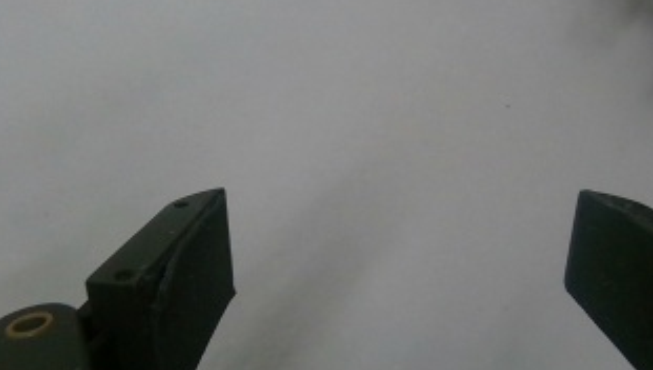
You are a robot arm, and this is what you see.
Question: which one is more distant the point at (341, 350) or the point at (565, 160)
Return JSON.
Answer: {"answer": "point at (565, 160)"}

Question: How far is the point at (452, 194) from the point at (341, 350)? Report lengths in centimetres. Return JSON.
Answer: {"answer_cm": 7.8}

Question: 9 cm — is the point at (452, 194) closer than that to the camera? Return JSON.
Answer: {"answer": false}

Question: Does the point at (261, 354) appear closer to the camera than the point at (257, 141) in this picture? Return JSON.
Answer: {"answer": true}

